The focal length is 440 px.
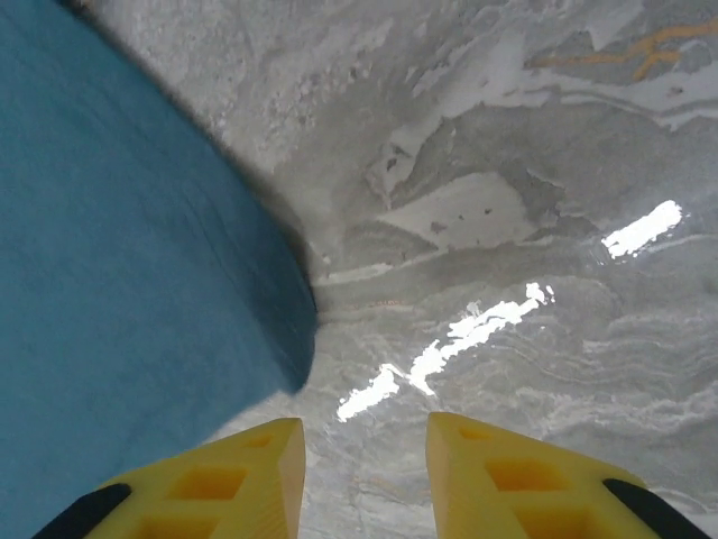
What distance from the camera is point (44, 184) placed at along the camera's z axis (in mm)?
133

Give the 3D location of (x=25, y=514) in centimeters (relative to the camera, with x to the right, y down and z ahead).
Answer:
(-16.6, 12.1, 21.5)

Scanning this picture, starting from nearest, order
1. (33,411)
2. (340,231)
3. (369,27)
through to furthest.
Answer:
(369,27) → (340,231) → (33,411)

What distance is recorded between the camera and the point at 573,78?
93 mm

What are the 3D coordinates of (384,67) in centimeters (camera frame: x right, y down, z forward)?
(0.5, -4.6, 10.0)

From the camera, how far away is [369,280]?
0.406 feet

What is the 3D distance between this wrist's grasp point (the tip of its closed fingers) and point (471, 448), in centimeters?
2.7

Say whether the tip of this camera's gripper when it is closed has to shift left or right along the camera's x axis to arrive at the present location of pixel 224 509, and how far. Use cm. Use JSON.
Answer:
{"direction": "left", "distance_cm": 1.9}

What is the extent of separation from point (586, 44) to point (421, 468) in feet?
0.433

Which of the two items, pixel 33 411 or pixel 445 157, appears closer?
pixel 445 157

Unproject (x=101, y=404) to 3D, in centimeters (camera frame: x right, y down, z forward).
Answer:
(-10.2, 5.3, 17.0)

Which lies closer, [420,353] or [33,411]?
[420,353]

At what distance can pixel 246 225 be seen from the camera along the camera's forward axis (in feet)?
0.403

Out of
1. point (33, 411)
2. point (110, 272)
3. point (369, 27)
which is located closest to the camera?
point (369, 27)

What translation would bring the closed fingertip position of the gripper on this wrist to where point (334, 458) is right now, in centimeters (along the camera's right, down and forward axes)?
(-1.0, 3.2, 6.3)

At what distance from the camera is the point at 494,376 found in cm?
12.8

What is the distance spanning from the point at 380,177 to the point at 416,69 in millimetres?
27

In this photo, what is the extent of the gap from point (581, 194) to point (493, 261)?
26 millimetres

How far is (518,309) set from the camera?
11.8 cm

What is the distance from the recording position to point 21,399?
179 millimetres

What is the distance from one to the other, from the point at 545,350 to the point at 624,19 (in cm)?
8.0

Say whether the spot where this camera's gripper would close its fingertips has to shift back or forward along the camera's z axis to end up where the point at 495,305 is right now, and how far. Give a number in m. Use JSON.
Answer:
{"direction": "forward", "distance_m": 0.026}

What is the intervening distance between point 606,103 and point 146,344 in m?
0.153

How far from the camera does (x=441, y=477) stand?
0.080 metres

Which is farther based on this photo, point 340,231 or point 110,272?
point 110,272

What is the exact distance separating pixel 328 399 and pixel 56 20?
0.131m

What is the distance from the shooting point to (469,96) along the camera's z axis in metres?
0.099
